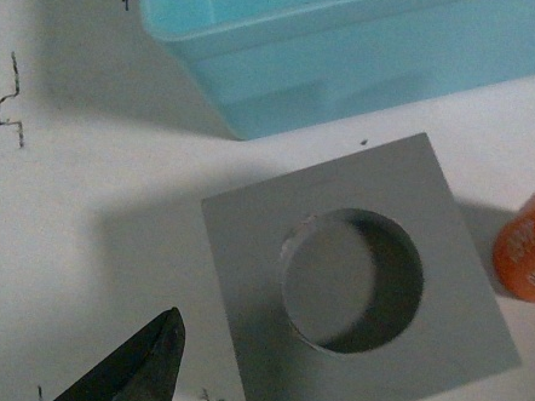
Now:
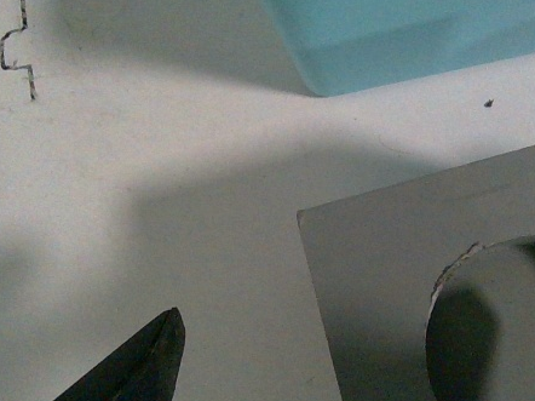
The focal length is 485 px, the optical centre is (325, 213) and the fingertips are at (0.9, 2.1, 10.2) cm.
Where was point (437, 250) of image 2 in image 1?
[286, 219]
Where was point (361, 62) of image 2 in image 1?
[266, 113]
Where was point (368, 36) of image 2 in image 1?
[266, 96]
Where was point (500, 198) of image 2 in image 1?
[325, 187]
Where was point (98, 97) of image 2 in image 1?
[72, 144]
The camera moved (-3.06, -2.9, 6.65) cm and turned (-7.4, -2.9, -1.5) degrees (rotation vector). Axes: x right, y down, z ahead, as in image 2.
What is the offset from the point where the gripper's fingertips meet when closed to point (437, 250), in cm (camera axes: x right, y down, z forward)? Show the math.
Same point in image 1: (286, 219)
Lens distortion: small
With the camera's turn undone = (286, 219) rotated by (7.4, 2.9, 1.5) degrees = (311, 155)
Disparity in x = 311 - 437 = -126 px
Pixels from centre = 311 - 325 = -14 px
Depth = (focal length × move right - pixels from centre × move ahead) / disparity = (485 × (-3.06) - (-14) × 6.65) / (-126) = (-1484.1 - (-93.1)) / (-126) = -1391 / (-126) = 11.0 cm
Right of the camera = (x - centre x) × depth / focal length = (437 - 325) × 11.0 / 485 = 2.5 cm
Down from the camera = (y - centre y) × depth / focal length = (250 - 213) × 11.0 / 485 = 0.8 cm
From the fingertips = (right, down, depth) - fingertips = (2.5, 0.8, 11.0) - (0.9, 2.1, 10.2) = (1.6, -1.3, 0.8) cm
Would closing now pinch that exact spot? maybe
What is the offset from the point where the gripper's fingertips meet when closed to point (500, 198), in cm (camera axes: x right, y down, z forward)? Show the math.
Same point in image 1: (325, 187)
Lens distortion: small
With the camera's turn undone = (325, 187) rotated by (7.4, 2.9, 1.5) degrees = (351, 124)
Disparity in x = 351 - 500 = -149 px
Pixels from centre = 351 - 325 = 26 px
Depth = (focal length × move right - pixels from centre × move ahead) / disparity = (485 × (-3.06) - 26 × 6.65) / (-149) = (-1484.1 - 172.9) / (-149) = -1657 / (-149) = 11.1 cm
Right of the camera = (x - centre x) × depth / focal length = (500 - 325) × 11.1 / 485 = 4.0 cm
Down from the camera = (y - centre y) × depth / focal length = (198 - 213) × 11.1 / 485 = -0.3 cm
From the fingertips = (right, down, depth) - fingertips = (4.0, -0.3, 11.1) - (0.9, 2.1, 10.2) = (3.1, -2.4, 0.9) cm
Would closing now pinch that exact spot? no
